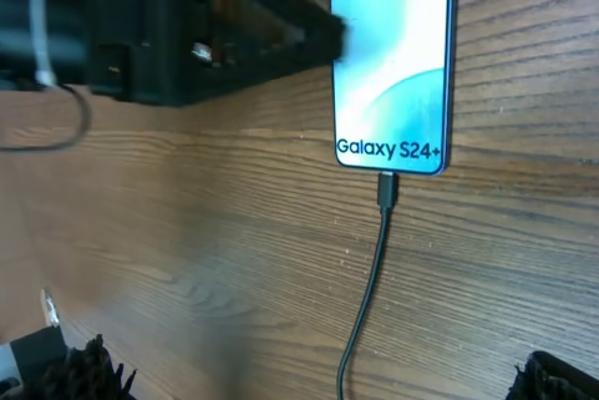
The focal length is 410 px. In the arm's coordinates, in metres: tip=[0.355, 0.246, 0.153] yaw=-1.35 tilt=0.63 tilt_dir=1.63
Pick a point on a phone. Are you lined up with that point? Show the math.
Phone: at (394, 69)
Spot straight below the gripper: (503, 207)
Error right in the picture ≈ -0.065 m
Error up in the picture ≈ 0.071 m
Picture right, in the arm's axes = (cos(yaw), sin(yaw)) = (cos(-1.35), sin(-1.35)) = (0.219, -0.976)
Picture up, in the arm's axes = (-sin(yaw), cos(yaw)) = (0.976, 0.219)
Move = error right × picture right + error up × picture up = -0.065 × (0.219, -0.976) + 0.071 × (0.976, 0.219) = (0.055, 0.079) m
Target = tip + move = (0.355, 0.246) + (0.055, 0.079) = (0.410, 0.325) m
Length of the move = √(0.055² + 0.079²) = 0.096 m
Lined up (within 0.02 m)? 0.096 ≥ 0.02, so no
